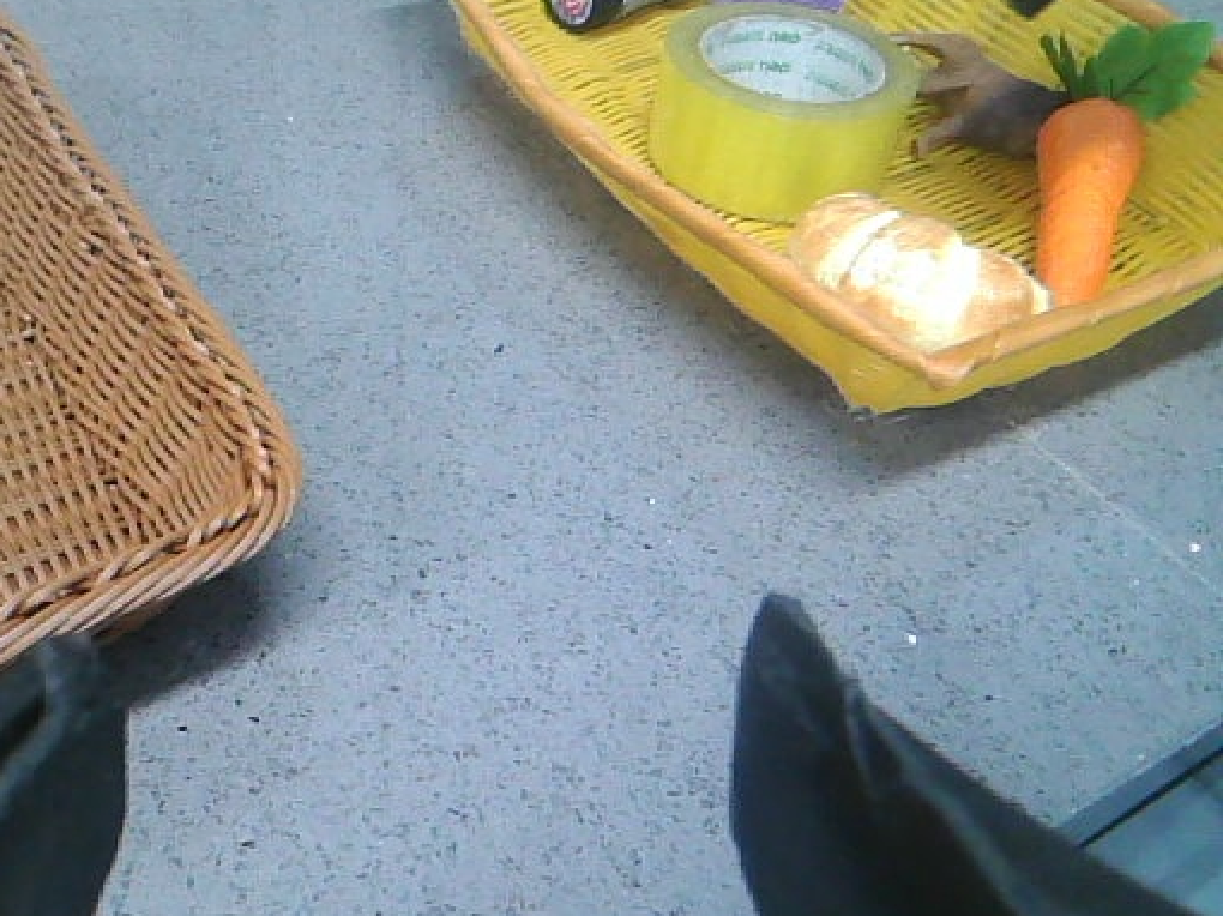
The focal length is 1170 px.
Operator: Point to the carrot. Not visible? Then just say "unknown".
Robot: x=1077, y=176
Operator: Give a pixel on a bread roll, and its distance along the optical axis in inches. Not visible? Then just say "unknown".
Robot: x=912, y=272, 16.1 inches
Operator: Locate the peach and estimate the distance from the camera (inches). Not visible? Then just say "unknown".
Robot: unknown
